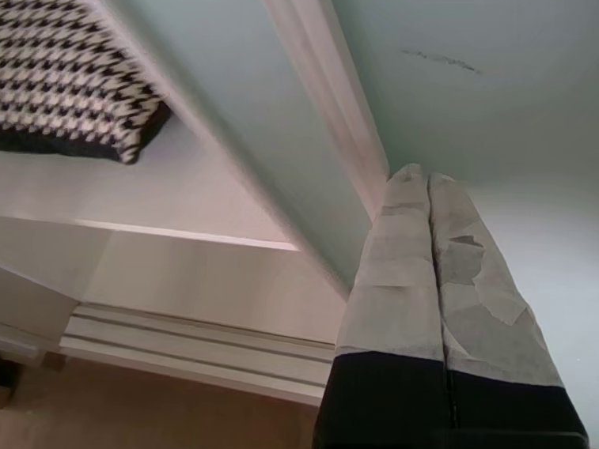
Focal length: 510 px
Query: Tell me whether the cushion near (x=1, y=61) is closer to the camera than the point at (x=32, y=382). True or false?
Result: true
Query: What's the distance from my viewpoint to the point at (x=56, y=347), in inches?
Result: About 43.7 in from the camera.
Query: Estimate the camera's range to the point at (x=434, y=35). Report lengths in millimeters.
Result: Somewhere near 126 mm.
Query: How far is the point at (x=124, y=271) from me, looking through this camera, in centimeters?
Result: Roughly 111.3 cm.
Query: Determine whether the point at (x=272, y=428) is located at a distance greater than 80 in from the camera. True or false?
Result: false
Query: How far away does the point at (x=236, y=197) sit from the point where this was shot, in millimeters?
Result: 528 mm.
